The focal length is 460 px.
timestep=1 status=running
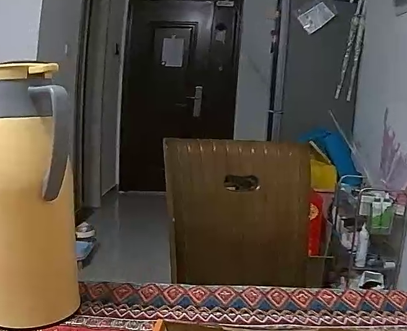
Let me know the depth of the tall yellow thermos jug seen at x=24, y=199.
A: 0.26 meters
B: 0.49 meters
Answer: B
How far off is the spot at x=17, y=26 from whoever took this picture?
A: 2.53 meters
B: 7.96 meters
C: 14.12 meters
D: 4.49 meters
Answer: A
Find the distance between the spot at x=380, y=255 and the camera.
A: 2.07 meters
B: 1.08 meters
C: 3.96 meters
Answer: A
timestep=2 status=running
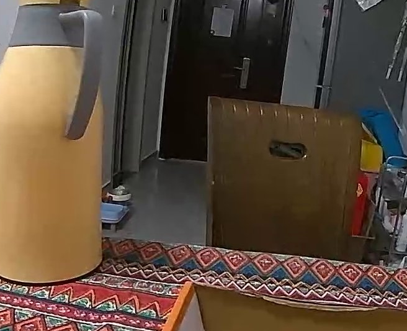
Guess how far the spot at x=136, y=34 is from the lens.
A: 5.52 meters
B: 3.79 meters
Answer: B
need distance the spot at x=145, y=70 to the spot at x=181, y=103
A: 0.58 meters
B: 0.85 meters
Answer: B
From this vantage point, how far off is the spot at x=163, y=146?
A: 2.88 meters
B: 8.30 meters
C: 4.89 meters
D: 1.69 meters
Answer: C
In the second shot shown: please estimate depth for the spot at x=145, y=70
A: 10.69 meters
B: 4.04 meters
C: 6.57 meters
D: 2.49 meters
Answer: B
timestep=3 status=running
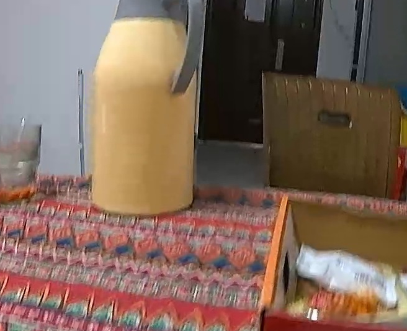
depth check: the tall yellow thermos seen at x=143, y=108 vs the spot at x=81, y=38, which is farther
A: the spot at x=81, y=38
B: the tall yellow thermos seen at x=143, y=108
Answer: A
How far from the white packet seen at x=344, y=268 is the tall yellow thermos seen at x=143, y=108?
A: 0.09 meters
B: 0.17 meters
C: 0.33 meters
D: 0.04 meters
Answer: C
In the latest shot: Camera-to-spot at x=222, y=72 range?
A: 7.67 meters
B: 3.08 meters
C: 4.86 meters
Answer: C
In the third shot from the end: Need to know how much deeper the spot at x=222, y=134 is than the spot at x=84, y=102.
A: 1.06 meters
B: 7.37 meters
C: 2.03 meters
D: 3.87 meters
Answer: A
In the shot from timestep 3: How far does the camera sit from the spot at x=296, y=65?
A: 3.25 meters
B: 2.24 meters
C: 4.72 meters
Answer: C
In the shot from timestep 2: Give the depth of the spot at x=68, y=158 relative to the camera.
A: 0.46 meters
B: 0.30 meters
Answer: A
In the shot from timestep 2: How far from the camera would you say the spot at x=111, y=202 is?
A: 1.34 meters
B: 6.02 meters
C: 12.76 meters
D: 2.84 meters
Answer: D
